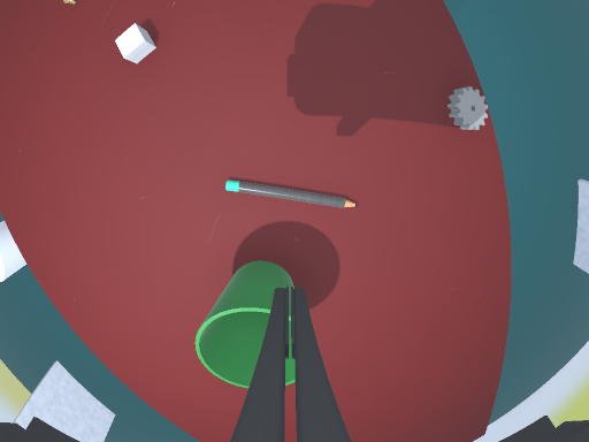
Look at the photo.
At what distance from the camera does the block seen at x=135, y=44 appear in cm? 16.1 cm
The gear seen at x=467, y=108 vs the surface at x=168, y=367: is the first one farther from the camera? Write 1 for yes and 0 for no. 0
How far is the cup seen at x=245, y=329 from where the picture was taken in cm? 24.4 cm
Is the surface at x=216, y=312 or the pen seen at x=288, y=193 the nearer one? the surface at x=216, y=312
